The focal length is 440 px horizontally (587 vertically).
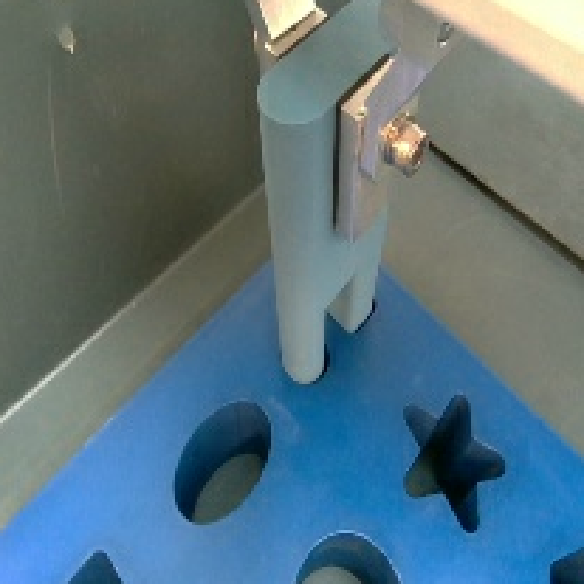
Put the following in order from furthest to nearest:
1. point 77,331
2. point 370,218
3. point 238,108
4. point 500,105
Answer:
1. point 500,105
2. point 238,108
3. point 77,331
4. point 370,218

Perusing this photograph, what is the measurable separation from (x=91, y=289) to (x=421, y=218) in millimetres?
224

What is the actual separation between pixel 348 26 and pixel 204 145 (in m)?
0.171

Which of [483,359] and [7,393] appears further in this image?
[483,359]

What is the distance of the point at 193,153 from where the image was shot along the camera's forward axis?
0.277 m

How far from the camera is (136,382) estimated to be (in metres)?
0.254

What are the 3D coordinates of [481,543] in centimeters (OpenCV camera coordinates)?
(7.6, 7.5, 17.5)

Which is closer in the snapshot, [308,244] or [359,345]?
[308,244]

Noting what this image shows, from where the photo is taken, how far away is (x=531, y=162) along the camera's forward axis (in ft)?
1.021

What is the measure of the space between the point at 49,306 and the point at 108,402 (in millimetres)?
51

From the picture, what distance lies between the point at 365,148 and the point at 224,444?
0.145 m

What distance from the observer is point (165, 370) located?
209mm

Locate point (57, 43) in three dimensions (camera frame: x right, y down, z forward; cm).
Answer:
(-10.9, -8.7, 20.5)

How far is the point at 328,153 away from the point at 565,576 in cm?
18.1

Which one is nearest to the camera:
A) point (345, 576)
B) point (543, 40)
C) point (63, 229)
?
point (543, 40)

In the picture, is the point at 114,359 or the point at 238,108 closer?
the point at 114,359

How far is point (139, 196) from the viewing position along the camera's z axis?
260 mm

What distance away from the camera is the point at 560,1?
6.0cm

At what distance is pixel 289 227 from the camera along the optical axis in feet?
0.444

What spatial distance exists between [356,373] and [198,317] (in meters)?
0.112

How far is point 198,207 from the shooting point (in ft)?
0.962

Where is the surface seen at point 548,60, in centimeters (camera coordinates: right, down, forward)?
(3.7, -2.5, 6.1)

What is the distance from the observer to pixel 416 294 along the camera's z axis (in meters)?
0.290
